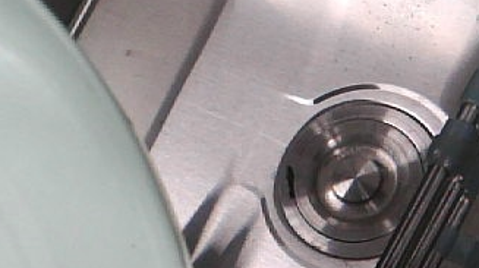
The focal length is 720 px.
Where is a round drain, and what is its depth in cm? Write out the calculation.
Pixel: (347, 176)
Edge pixels: (318, 250), (383, 87)
Span in the image = sqrt((383 - 318)^2 + (250 - 87)^2) = 175 px
Real span: about 11.4 cm
Distance = focal length * real span / span in the image = 720 * 11.4 / 175 = 46.9 cm
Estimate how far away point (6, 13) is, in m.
0.13
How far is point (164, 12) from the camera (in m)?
0.56
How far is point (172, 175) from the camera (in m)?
0.51
